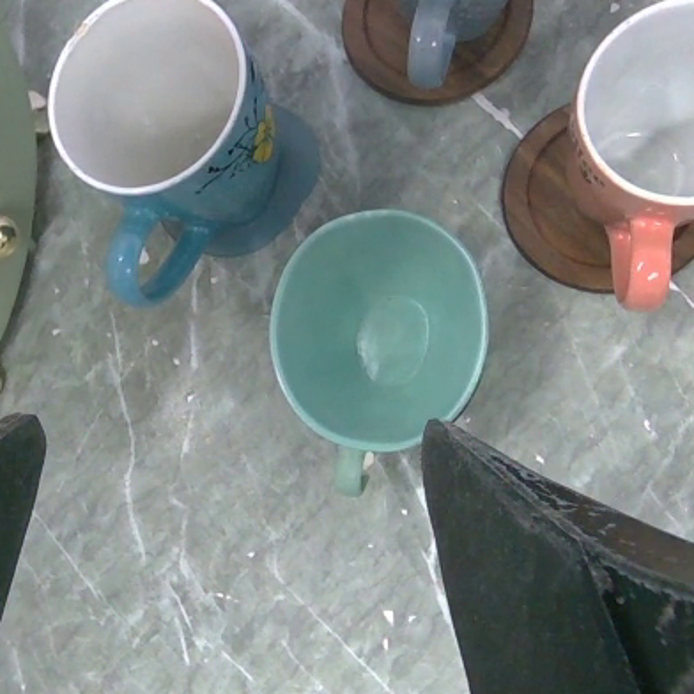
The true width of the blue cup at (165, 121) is eight centimetres.
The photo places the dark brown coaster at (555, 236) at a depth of thirty-one centimetres.
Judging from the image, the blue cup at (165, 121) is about thirteen centimetres long.
